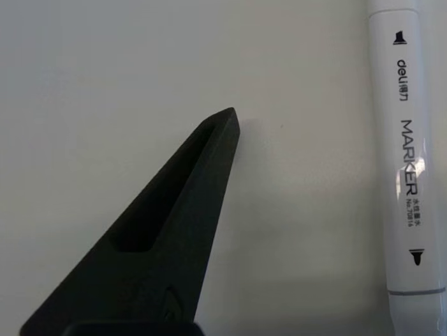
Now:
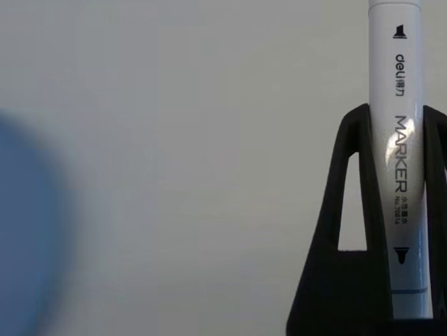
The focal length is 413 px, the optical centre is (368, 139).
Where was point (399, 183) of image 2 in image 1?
moved
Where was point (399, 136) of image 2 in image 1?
moved
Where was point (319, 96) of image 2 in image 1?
[102, 79]
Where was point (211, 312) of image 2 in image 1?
out of view
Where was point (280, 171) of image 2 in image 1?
[13, 228]
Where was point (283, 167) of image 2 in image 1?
[20, 219]
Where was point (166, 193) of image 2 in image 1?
out of view
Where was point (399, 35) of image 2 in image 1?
moved
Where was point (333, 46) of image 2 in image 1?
out of view
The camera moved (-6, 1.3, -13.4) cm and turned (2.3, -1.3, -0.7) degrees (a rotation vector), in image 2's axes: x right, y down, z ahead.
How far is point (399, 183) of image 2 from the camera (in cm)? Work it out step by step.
Match in image 1: it moved, so can't triangulate
Estimated depth ≈ 11.0 cm
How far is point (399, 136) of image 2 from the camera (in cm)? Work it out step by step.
Match in image 1: it moved, so can't triangulate
Estimated depth ≈ 11.2 cm
